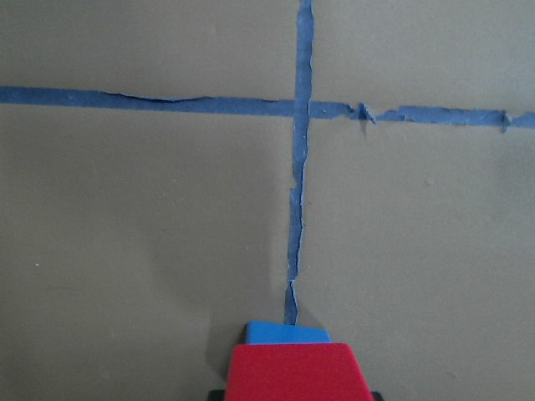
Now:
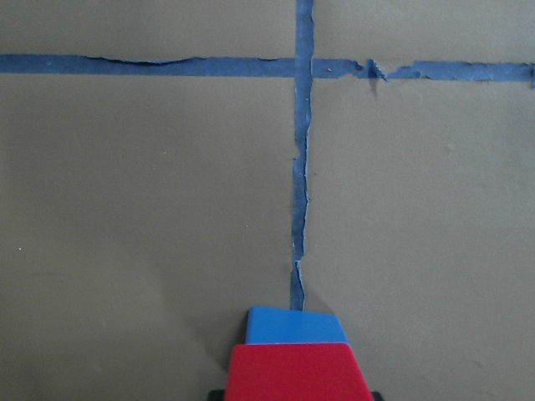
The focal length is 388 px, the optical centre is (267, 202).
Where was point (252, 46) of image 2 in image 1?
[257, 88]
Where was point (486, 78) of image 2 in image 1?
[462, 122]
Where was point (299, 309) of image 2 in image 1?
[292, 324]
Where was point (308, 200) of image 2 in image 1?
[303, 226]
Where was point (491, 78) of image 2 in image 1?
[466, 123]
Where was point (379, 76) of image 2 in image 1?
[368, 118]
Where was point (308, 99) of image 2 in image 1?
[305, 137]
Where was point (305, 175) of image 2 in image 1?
[301, 203]
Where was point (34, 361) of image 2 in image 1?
[47, 368]
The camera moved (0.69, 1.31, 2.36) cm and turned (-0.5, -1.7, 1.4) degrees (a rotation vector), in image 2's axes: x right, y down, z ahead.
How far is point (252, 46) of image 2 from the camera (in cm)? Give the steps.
Match in image 1: (257, 88)
Lens distortion: small
With the camera's turn undone = (257, 88) rotated by (0.5, 1.7, -1.4) degrees = (266, 85)
Disparity in y = 85 - 46 = 39 px
Pixels from centre = 85 - 202 = -117 px
Depth = (focal length × move down - pixels from centre × move ahead) / disparity = (388 × 1.31 - (-117) × 2.36) / 39 = (508.28 - (-276.12)) / 39 = 784.4 / 39 = 20.1 cm
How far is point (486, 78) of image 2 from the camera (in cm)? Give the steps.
Match in image 1: (462, 122)
Lens distortion: small
With the camera's turn undone = (462, 122) rotated by (0.5, 1.7, -1.4) degrees = (475, 112)
Disparity in y = 112 - 78 = 34 px
Pixels from centre = 112 - 202 = -90 px
Depth = (focal length × move down - pixels from centre × move ahead) / disparity = (388 × 1.31 - (-90) × 2.36) / 34 = (508.28 - (-212.4)) / 34 = 720.68 / 34 = 21.2 cm
